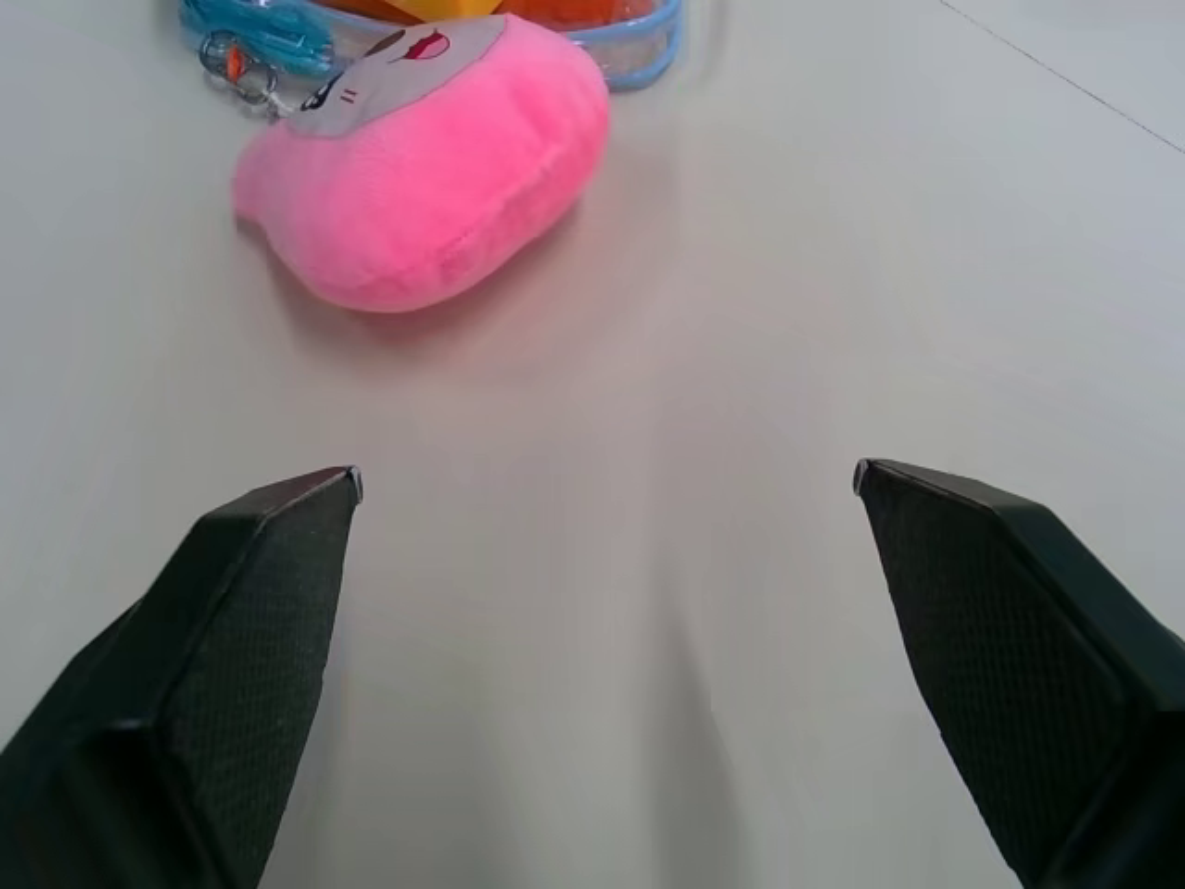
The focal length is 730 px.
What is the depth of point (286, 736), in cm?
7.4
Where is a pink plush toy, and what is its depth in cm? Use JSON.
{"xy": [437, 175], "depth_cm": 16.9}
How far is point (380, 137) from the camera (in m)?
0.17
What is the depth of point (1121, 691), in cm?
5.7
